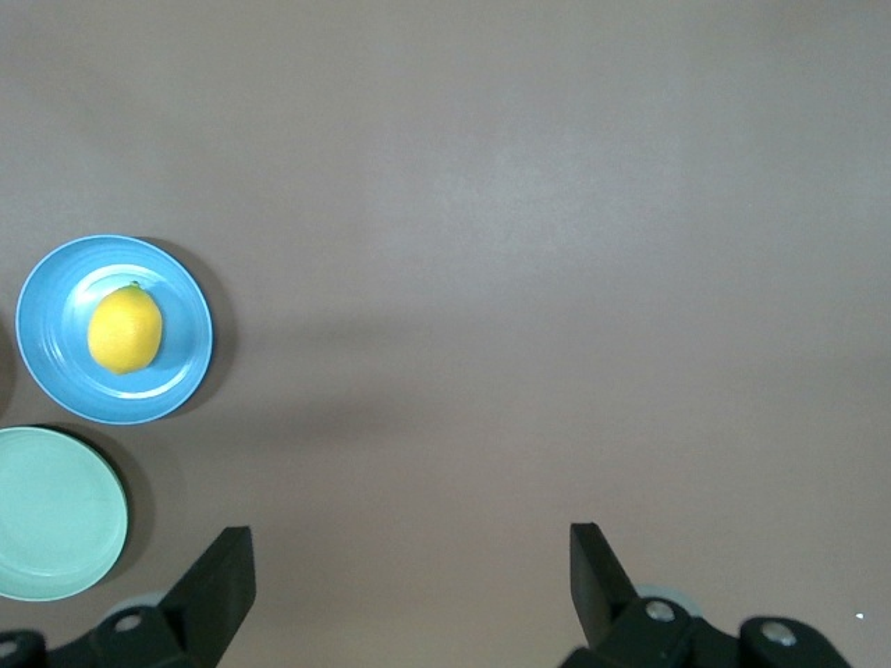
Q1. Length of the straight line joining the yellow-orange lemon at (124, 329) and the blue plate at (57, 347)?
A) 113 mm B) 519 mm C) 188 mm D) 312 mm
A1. A

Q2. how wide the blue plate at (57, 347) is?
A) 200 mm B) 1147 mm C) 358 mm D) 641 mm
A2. A

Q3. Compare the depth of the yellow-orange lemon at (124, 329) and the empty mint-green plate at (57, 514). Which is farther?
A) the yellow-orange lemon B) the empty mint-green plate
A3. B

